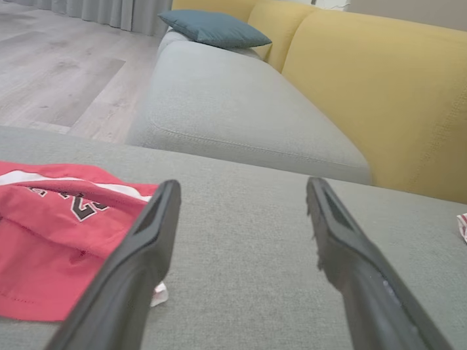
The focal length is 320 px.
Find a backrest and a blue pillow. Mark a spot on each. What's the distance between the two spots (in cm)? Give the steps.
Backrest: pixel (441, 96), depth: about 66.8 cm
Blue pillow: pixel (213, 29), depth: about 163.3 cm
Offset across the image: about 77.6 cm
Depth offset = 163.3 - 66.8 = 96.5 cm
Distance = sqrt(offset across the image^2 + depth offset^2) = sqrt(77.6^2 + 96.5^2) = 123.8 cm
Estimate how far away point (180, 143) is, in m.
0.63
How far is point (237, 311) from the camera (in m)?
0.25
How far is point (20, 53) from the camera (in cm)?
181.0
